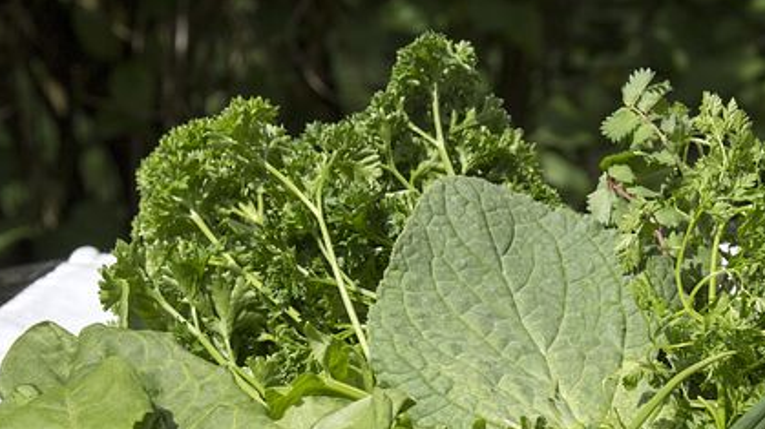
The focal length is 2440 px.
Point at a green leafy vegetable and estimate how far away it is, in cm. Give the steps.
Position in the image: (503, 313)
Endpoints: (386, 272), (641, 356)
Span in the image = √((641 - 386)² + (356 - 272)²) = 268 px
Physical span ≈ 8.5 cm
Distance from the camera = focal length × physical span / span in the image = 2440 × 8.5 / 268 = 77.4 cm
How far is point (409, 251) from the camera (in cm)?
77.1
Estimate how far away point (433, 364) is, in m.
0.755
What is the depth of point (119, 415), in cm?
68.5
